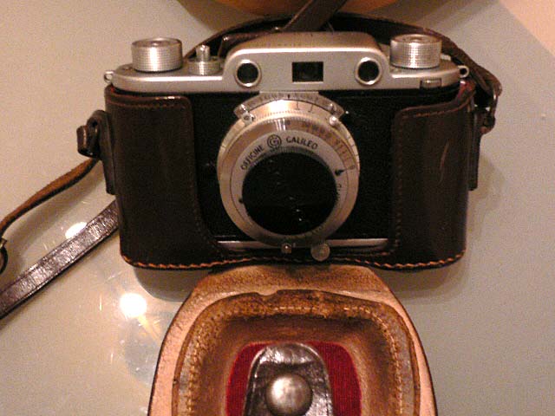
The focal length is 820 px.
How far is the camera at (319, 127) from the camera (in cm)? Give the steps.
Opposite edges: (88, 127), (493, 127)
True size ≈ 15.1 cm
Apparent size = 493 − 88 = 405 px
Depth = focal length × true size ÷ apparent size = 820 × 15.1 ÷ 405 = 30.6 cm
